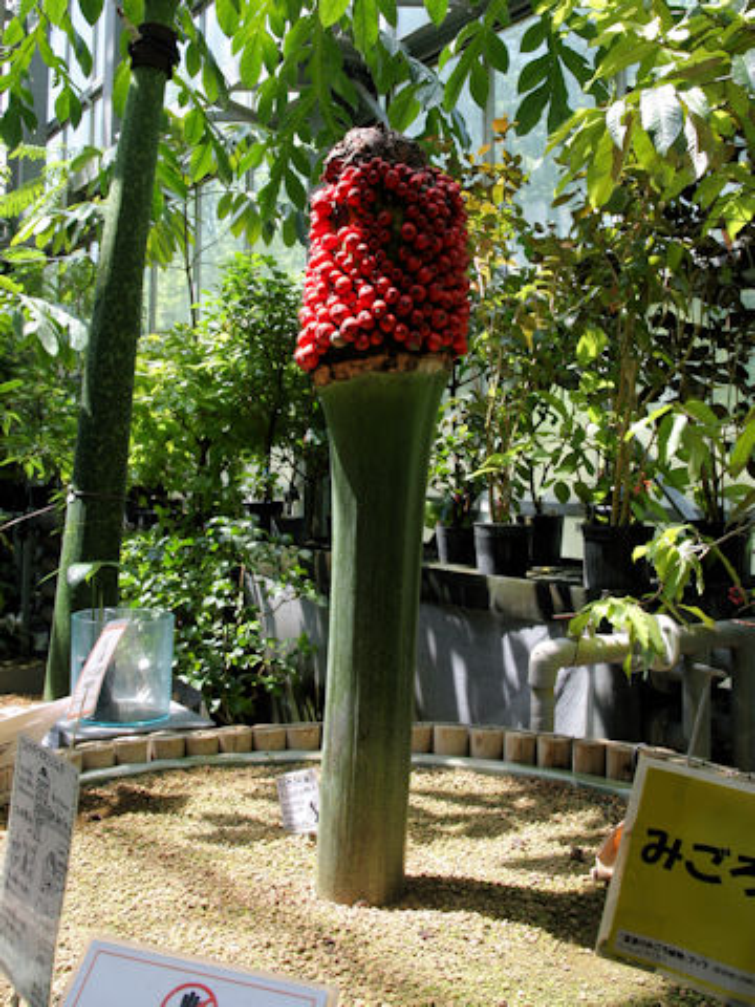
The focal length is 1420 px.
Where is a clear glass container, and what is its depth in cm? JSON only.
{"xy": [128, 663], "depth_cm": 279.0}
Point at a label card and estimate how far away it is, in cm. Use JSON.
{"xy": [298, 800], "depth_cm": 229.7}
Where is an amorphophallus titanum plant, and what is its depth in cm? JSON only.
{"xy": [378, 473], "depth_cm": 206.5}
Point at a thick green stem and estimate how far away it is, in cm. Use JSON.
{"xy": [372, 624], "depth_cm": 207.6}
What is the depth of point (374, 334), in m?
2.001
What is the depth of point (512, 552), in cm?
420.5
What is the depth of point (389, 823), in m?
2.086
